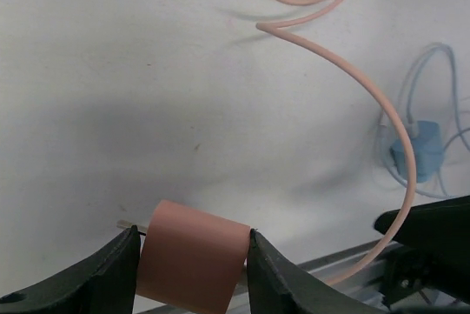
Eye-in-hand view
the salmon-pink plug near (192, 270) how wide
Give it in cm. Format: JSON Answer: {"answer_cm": 4.2}
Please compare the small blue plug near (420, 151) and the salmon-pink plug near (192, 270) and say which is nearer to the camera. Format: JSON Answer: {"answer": "salmon-pink plug"}
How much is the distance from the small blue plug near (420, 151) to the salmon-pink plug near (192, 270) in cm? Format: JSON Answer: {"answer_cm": 27.0}
